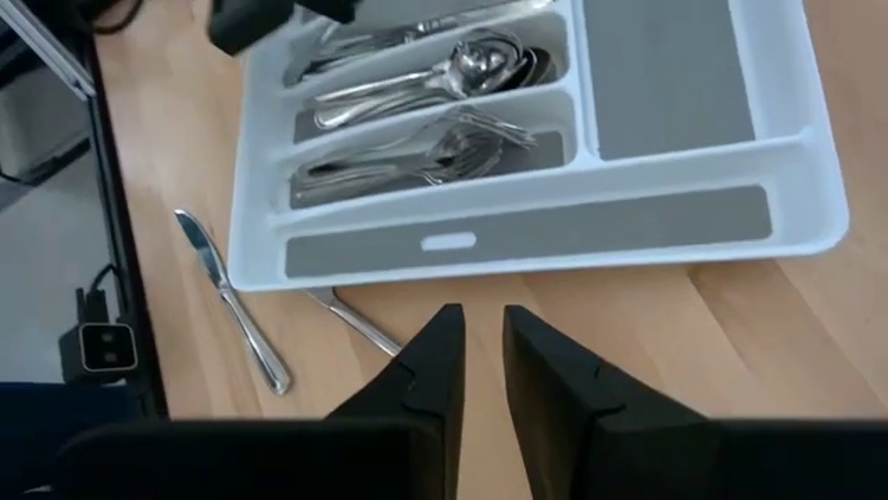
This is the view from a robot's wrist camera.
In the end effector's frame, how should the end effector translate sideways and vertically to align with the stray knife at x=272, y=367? 15 centimeters left, 16 centimeters down
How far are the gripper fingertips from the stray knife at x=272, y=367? 30 centimeters
